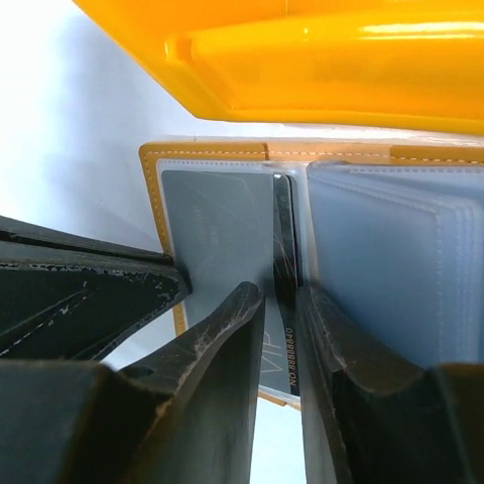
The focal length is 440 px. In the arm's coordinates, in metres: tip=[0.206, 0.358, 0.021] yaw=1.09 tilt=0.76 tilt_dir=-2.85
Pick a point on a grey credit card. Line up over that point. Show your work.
Grey credit card: at (231, 226)
Spot straight below the gripper: (287, 287)
Offset right in the picture ≈ -0.025 m
Offset up in the picture ≈ 0.017 m
Picture right, in the arm's axes = (cos(yaw), sin(yaw)) = (cos(1.09), sin(1.09)) = (0.462, 0.887)
Picture up, in the arm's axes = (-sin(yaw), cos(yaw)) = (-0.887, 0.462)
Move = offset right · picture right + offset up · picture up = -0.025 · (0.462, 0.887) + 0.017 · (-0.887, 0.462) = (-0.027, -0.014) m
Goal = tip + move = (0.206, 0.358) + (-0.027, -0.014) = (0.179, 0.344) m
Distance to move = √((-0.027)² + (-0.014)²) = 0.030 m
Lined up to begin with (within 0.02 m)? 0.030 ≥ 0.02, so no
